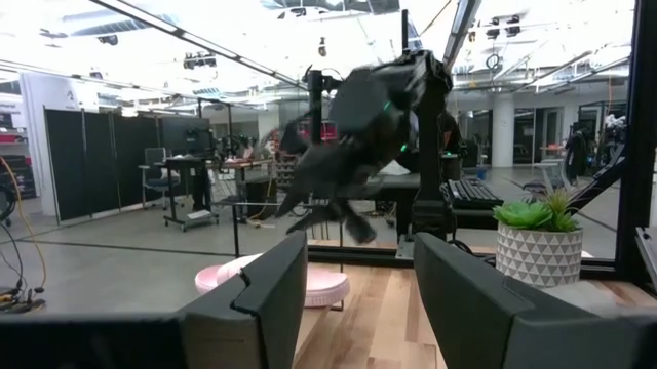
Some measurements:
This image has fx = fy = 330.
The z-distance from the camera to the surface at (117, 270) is 270 cm.
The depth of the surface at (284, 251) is 9 cm.
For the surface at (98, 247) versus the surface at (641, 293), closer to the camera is the surface at (641, 293).
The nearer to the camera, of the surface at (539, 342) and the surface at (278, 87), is the surface at (539, 342).
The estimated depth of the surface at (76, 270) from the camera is 274 cm.
